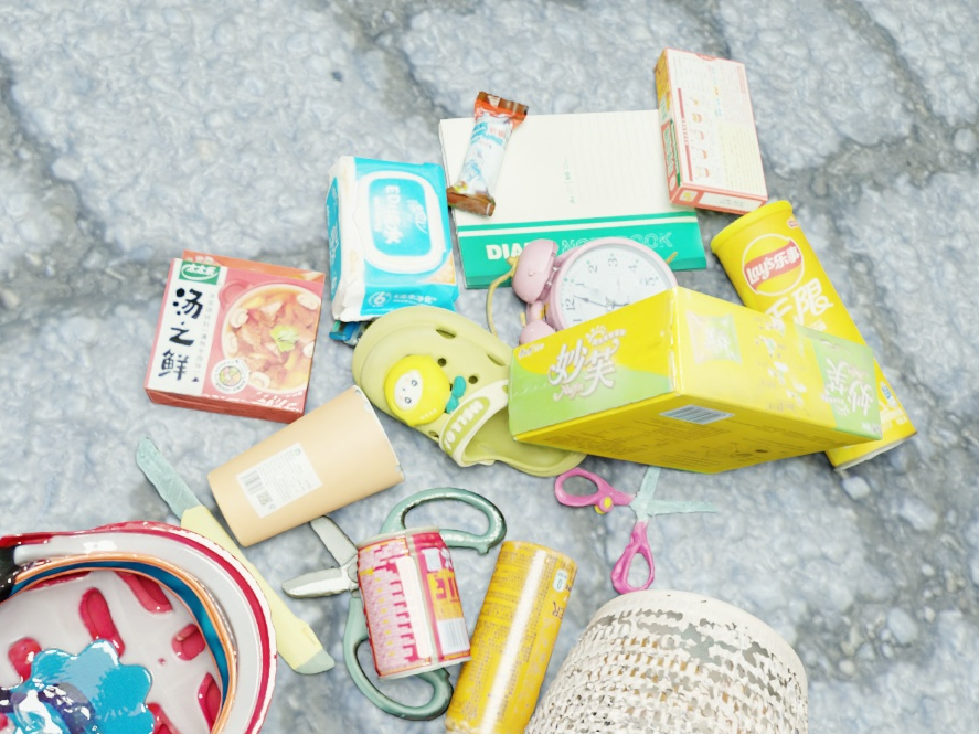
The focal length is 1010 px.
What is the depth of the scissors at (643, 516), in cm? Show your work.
Edge pixels: (553, 488), (654, 576)
True size across the line of sight ≈ 10.3 cm
Size in the image = √((654 - 553)² + (576 - 488)²) = 134 px
Depth = focal length × true size / size in the image = 1010 × 10.3 / 134 = 77.6 cm
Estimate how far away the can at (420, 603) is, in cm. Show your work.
Edge pixels: (395, 533), (425, 673)
True size across the line of sight ≈ 9.7 cm
Size in the image = √((425 - 395)² + (673 - 533)²) = 143 px
Depth = focal length × true size / size in the image = 1010 × 9.7 / 143 = 68.5 cm
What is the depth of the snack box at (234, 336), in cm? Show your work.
Edge pixels: (157, 322), (315, 348)
True size across the line of sight ≈ 11.8 cm
Size in the image = √((315 - 157)² + (348 - 322)²) = 160 px
Depth = focal length × true size / size in the image = 1010 × 11.8 / 160 = 74.5 cm
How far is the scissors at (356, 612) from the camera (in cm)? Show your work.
Edge pixels: (459, 487), (383, 711)
True size across the line of sight ≈ 17.0 cm
Size in the image = √((459 - 383)² + (711 - 487)²) = 237 px
Depth = focal length × true size / size in the image = 1010 × 17.0 / 237 = 72.4 cm
